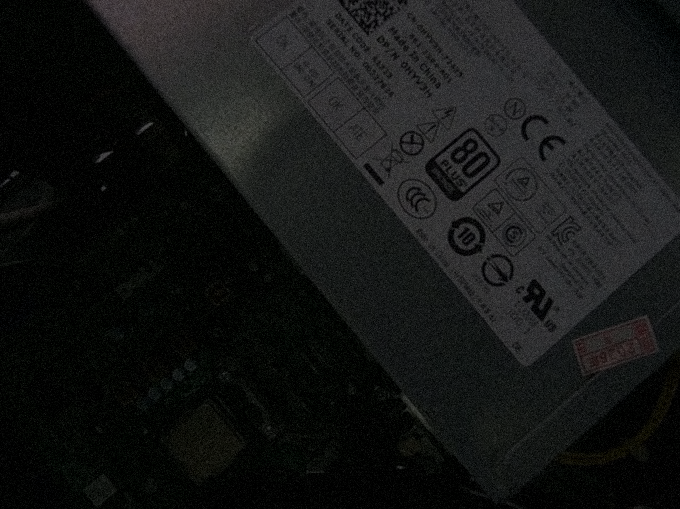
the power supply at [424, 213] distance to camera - 8 cm
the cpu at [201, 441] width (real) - 3 cm
